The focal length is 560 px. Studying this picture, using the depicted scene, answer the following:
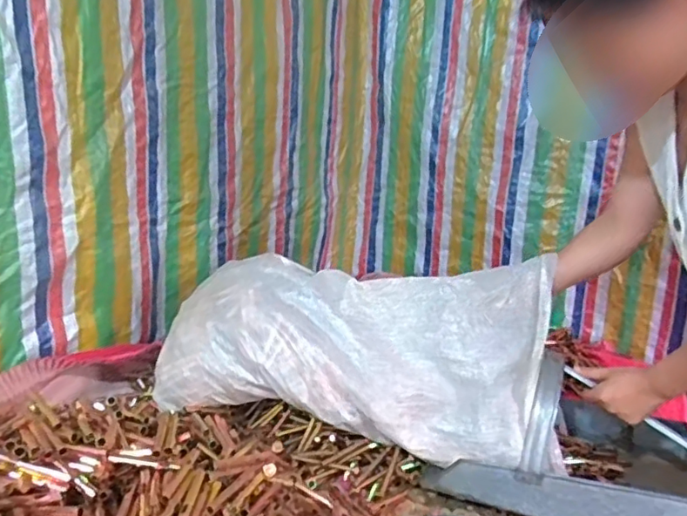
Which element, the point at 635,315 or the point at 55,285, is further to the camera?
the point at 635,315

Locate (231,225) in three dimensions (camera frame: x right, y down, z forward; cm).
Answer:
(-27.9, -8.1, 140.0)

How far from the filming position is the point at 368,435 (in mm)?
885

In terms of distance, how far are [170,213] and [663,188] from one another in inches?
37.76

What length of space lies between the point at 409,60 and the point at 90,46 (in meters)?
0.924

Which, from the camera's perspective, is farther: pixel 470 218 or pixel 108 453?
pixel 470 218

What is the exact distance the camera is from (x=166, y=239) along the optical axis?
1265mm

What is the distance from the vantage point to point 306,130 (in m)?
1.574

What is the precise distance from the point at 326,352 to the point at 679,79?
59.4cm

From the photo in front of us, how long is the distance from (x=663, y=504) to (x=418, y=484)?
0.329 m

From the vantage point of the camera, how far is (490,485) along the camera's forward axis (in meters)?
0.794

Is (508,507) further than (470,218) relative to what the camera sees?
No

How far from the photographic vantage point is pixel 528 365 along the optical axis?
34.18 inches

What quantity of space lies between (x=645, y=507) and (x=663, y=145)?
19.11 inches

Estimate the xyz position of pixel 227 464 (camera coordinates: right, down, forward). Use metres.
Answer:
(-0.140, 0.249, 0.681)

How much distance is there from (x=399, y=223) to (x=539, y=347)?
95.8 centimetres

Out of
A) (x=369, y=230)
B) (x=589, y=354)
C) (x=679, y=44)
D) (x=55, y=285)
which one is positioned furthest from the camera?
(x=369, y=230)

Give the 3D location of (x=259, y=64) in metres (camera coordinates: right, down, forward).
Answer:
(-0.203, -0.468, 1.366)

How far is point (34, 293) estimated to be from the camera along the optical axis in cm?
103.3

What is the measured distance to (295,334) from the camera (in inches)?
34.85

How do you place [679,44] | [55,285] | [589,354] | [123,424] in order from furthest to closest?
[589,354] → [55,285] → [123,424] → [679,44]

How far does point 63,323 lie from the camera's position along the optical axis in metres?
1.095

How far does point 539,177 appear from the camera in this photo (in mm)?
1535
